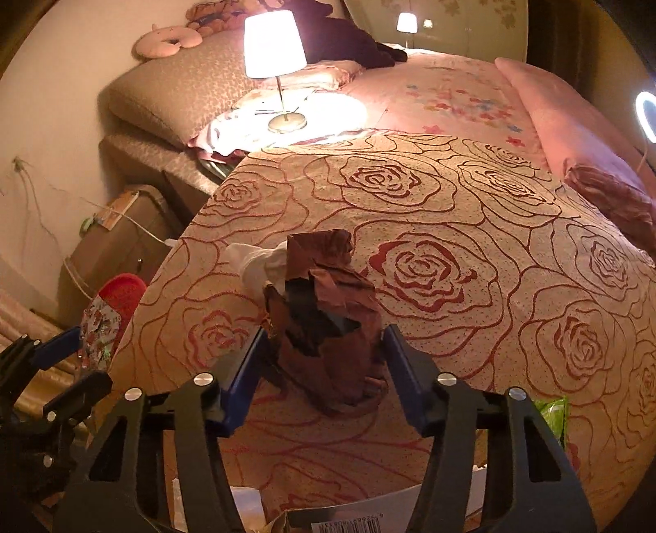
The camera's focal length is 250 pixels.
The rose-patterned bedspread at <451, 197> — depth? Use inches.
Maybe 7.6 in.

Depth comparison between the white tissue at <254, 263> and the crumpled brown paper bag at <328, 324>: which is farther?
The white tissue, I'd say.

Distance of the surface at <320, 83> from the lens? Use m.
It's about 0.775 m away.

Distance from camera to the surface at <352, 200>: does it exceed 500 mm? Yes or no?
No.

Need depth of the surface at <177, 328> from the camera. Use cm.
Estimated at 16.1 cm.

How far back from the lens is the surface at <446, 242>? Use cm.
Roughly 16.9 cm from the viewpoint.

